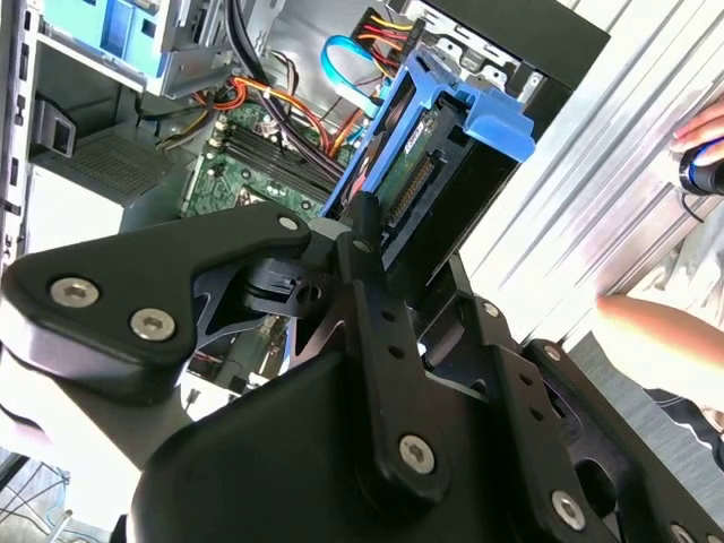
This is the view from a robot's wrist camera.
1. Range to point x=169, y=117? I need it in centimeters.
Depth: 46.7 centimeters.
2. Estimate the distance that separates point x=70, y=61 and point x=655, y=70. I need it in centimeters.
About 52.9 centimeters apart.
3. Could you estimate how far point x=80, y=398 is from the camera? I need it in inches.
About 2.6 inches from the camera.
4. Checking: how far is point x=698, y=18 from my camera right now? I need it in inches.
About 15.8 inches from the camera.
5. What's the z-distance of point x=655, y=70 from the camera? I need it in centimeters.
It's 42.4 centimeters away.
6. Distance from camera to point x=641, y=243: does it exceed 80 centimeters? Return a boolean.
false
